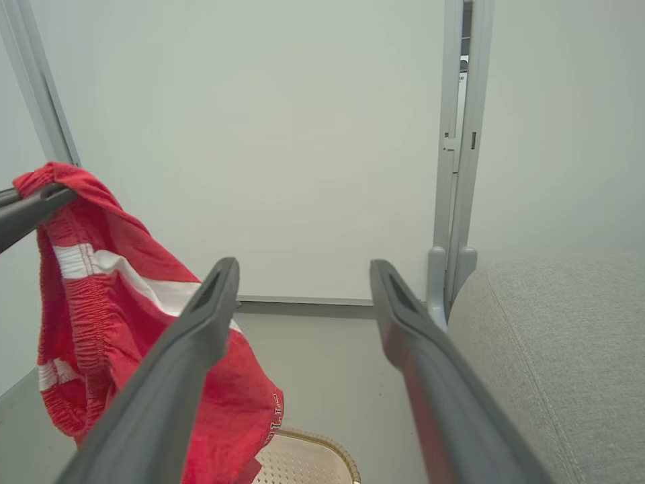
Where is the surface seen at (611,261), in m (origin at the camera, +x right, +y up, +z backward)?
(0.390, -0.027, -0.470)

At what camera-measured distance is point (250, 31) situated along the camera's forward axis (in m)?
0.690

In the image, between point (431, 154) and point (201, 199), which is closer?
point (431, 154)

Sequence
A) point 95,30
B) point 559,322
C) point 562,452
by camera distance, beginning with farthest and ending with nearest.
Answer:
point 95,30 > point 559,322 > point 562,452

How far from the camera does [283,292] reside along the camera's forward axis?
0.951 meters

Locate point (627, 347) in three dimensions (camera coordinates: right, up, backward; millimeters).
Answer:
(291, -100, -329)

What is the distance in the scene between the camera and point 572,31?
620 millimetres

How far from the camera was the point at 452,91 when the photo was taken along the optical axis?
2.281 ft

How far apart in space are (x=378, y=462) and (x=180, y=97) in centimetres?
88.3

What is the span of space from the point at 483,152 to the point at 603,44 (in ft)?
0.873

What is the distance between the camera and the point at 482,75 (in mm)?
674

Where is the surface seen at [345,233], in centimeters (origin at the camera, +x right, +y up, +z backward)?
(5.6, 2.1, -84.9)

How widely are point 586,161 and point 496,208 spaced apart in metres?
0.185

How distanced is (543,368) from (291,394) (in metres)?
0.528

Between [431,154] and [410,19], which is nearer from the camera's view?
[410,19]

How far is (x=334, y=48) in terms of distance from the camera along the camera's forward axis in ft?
2.252

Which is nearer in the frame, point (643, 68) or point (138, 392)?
point (138, 392)

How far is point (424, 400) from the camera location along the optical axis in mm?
71

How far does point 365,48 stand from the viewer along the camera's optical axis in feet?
2.230

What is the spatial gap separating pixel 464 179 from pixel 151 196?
807 mm

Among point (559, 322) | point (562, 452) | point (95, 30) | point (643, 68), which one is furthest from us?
point (95, 30)

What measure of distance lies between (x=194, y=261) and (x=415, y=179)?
65.0cm

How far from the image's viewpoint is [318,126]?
0.754 meters
